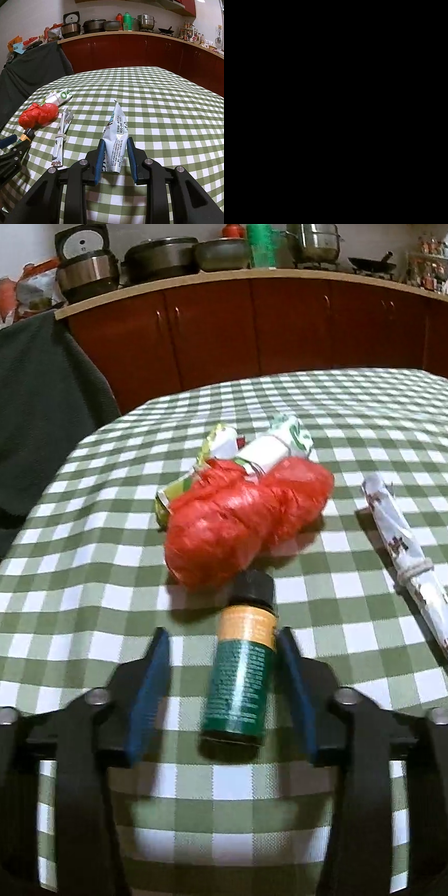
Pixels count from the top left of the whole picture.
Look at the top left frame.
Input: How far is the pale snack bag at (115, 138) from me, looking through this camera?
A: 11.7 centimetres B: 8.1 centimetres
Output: A: 11.7 centimetres
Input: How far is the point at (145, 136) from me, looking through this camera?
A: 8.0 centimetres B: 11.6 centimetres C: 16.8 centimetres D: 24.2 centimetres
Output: C: 16.8 centimetres
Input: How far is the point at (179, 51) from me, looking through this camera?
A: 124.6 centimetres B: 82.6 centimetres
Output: A: 124.6 centimetres
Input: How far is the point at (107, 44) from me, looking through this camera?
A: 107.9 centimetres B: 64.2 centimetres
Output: A: 107.9 centimetres
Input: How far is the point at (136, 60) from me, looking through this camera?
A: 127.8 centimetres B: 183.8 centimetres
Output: A: 127.8 centimetres
